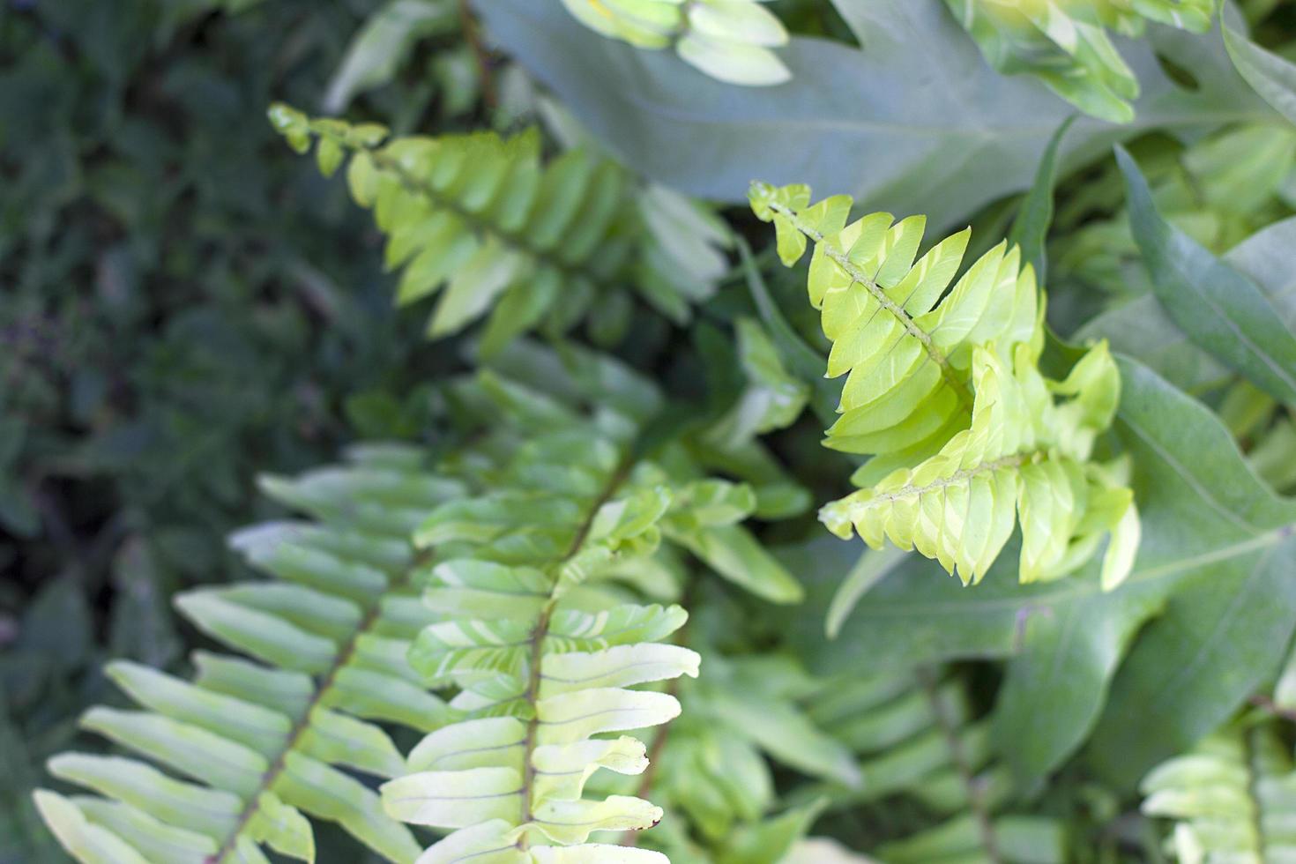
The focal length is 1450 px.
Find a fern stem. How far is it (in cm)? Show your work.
Pixel: (540, 643)
Opposite edges: (517, 845), (622, 460)
Size in pixels = √((622 - 517)² + (845 - 460)²) = 399 px
Physical size ≈ 14.0 cm
Depth = focal length · physical size / size in pixels = 1450 · 14.0 / 399 = 50.9 cm
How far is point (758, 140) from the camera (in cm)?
58.1
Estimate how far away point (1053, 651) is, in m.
0.606
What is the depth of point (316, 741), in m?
0.552
